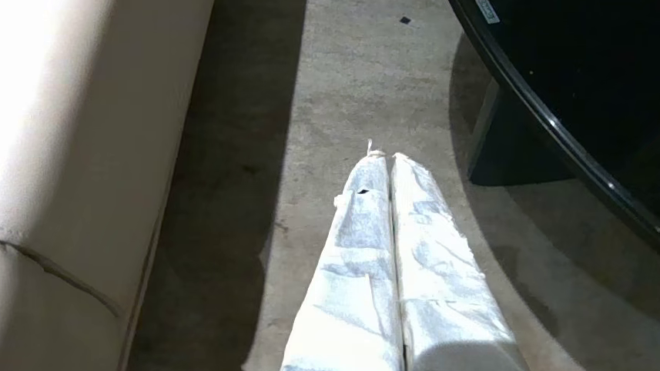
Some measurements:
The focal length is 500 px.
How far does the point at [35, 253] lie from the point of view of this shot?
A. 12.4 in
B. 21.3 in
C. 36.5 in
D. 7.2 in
A
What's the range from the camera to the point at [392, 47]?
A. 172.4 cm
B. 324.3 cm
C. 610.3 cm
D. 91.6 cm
D
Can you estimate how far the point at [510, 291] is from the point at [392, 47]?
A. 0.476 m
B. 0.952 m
A
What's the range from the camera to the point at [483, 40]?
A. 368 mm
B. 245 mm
A
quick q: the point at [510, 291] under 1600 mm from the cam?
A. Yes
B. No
A
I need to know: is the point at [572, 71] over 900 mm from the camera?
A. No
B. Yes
A
